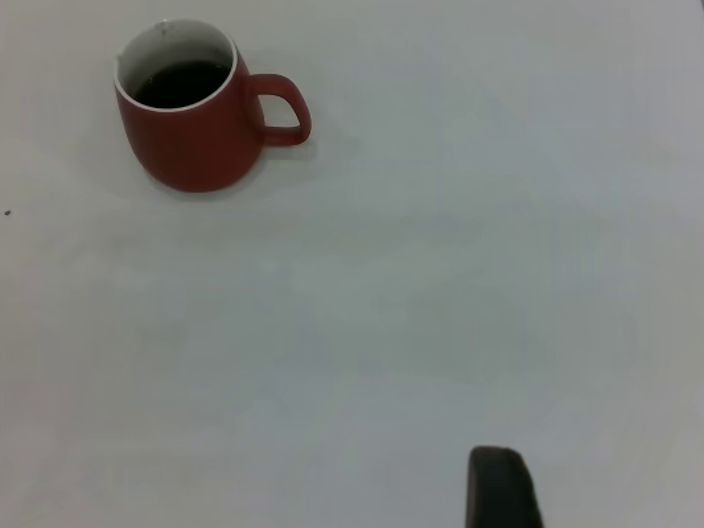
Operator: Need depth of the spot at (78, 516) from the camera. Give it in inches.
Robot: 19
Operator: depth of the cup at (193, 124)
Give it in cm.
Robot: 53
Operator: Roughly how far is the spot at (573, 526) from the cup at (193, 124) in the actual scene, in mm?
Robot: 343
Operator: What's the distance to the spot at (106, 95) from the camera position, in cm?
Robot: 63
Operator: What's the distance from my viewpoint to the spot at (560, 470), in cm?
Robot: 49
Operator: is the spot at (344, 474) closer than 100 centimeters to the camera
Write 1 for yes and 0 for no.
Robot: 1
